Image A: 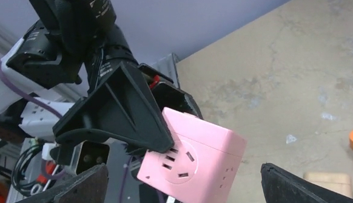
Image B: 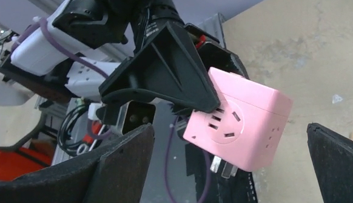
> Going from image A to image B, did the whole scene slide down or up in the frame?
up
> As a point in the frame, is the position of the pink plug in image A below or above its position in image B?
below
